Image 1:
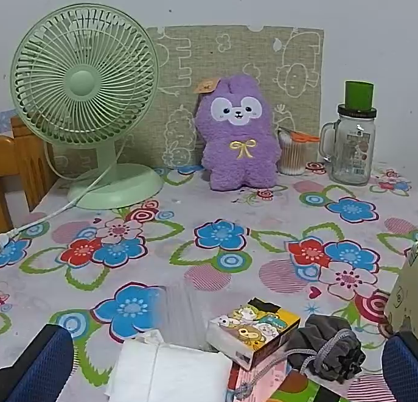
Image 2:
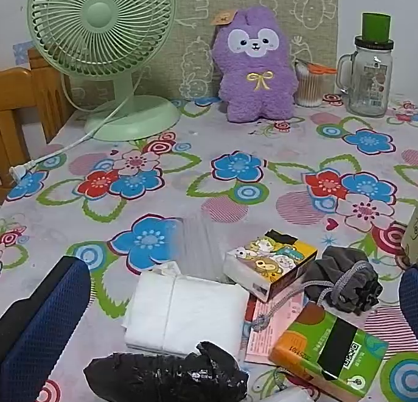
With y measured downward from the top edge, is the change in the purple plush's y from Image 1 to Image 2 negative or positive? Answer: Negative
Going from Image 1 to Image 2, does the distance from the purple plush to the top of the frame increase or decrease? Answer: Decrease
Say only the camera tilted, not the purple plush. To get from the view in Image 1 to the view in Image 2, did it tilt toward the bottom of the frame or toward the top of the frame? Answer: Toward the bottom of the frame
